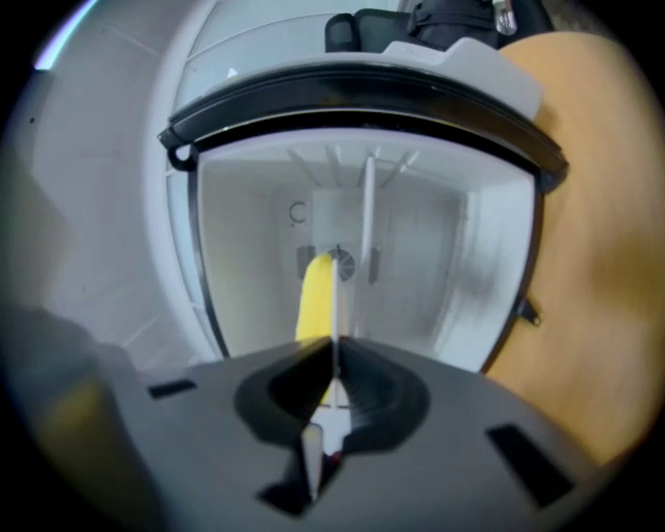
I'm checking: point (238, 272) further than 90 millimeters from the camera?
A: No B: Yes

B

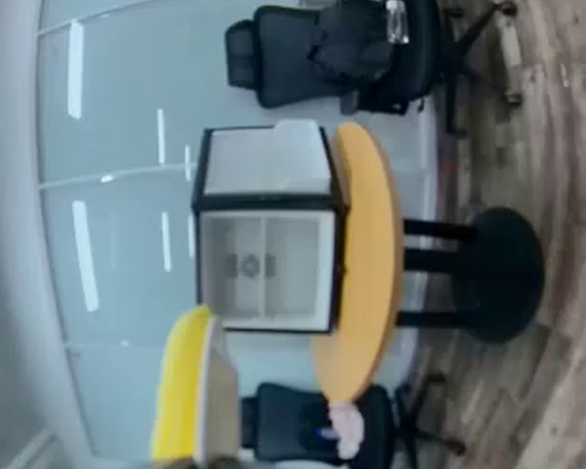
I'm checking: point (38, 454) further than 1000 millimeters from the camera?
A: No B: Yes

B

